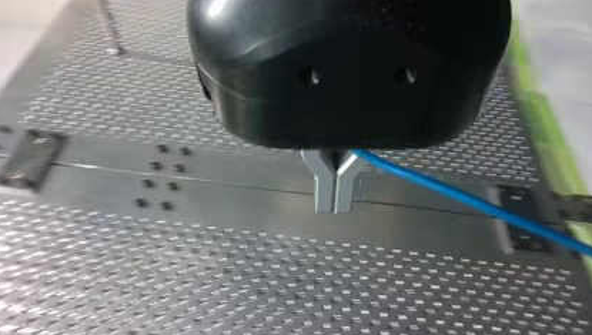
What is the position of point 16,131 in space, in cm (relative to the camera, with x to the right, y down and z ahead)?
(-37.3, -4.7, 58.7)

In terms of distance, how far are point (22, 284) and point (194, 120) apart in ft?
0.961

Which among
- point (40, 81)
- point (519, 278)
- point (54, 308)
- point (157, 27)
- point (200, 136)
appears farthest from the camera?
point (157, 27)

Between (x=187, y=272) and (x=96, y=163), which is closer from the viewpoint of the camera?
(x=187, y=272)

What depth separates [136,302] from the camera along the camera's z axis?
44.8 centimetres

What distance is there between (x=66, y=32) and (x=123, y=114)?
23.3 cm

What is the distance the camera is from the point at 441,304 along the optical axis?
0.468 meters

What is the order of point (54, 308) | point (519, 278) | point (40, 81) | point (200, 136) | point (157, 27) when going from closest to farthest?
1. point (54, 308)
2. point (519, 278)
3. point (200, 136)
4. point (40, 81)
5. point (157, 27)

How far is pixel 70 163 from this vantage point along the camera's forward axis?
560 millimetres

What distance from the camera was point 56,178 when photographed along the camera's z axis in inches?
21.37

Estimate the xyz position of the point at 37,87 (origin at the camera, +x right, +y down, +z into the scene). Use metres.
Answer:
(-0.377, -0.117, 0.645)

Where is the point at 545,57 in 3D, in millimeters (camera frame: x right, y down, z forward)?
(457, -201, 797)

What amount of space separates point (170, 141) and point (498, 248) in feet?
1.454

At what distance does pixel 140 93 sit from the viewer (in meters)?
0.654

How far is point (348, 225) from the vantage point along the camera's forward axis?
527mm

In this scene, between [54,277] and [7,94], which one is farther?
[7,94]

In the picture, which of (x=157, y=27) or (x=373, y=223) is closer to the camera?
(x=373, y=223)

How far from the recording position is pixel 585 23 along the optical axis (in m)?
0.904

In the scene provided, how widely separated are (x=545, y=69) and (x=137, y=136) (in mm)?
694

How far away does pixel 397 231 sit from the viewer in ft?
1.726

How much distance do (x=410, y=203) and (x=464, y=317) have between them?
0.153 m

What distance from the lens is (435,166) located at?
1.970 feet

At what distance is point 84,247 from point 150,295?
10.0 cm
